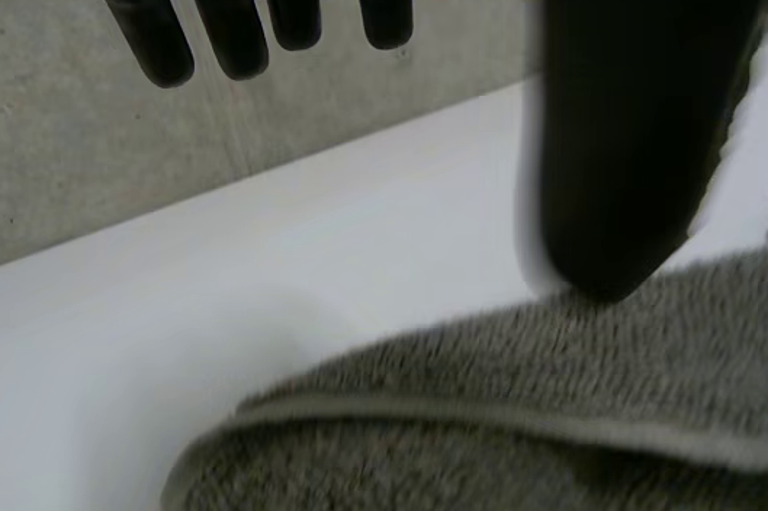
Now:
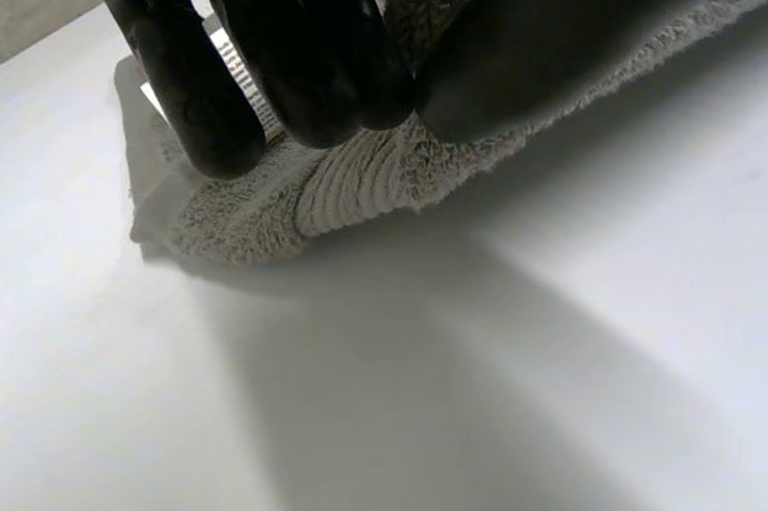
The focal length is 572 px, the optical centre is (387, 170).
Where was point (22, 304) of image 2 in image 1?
out of view
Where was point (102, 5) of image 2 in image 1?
[21, 261]
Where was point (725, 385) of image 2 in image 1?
out of view
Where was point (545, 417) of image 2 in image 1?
out of view
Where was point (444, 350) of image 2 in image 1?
out of view
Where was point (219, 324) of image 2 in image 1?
out of view
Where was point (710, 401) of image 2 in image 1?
out of view
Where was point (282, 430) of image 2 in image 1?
out of view
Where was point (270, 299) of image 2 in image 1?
out of view
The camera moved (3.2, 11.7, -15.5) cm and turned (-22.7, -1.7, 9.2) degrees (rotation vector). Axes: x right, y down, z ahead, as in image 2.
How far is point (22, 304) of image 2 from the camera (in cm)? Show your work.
Same point in image 1: out of view, so can't triangulate
Depth ≈ 34.4 cm
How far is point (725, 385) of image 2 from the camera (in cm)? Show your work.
Same point in image 1: out of view, so can't triangulate
Depth ≈ 23.3 cm
